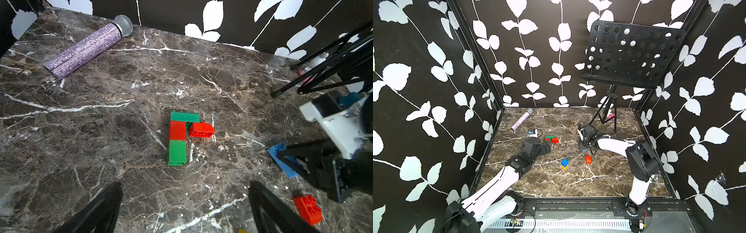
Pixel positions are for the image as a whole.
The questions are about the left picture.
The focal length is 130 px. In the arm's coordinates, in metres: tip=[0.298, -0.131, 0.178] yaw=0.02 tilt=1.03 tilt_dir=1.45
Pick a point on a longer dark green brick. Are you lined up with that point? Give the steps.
Longer dark green brick: at (184, 116)
Where the gripper would land if lowered straight down: (162, 193)
Gap right in the picture ≈ 0.033 m
Gap up in the picture ≈ 0.131 m
Picture right, in the arm's axes = (cos(yaw), sin(yaw)) = (cos(0.02), sin(0.02)) = (1.000, 0.020)
Picture up, in the arm's axes = (-sin(yaw), cos(yaw)) = (-0.020, 1.000)
Move = gap right * picture right + gap up * picture up = 0.033 * (1.000, 0.020) + 0.131 * (-0.020, 1.000) = (0.030, 0.132) m
Target = tip + move = (0.298, -0.131) + (0.030, 0.132) = (0.328, 0.001) m
Length of the move = sqrt(0.030^2 + 0.132^2) = 0.135 m
Lined up (within 0.02 m)? 0.135 >= 0.02, so no
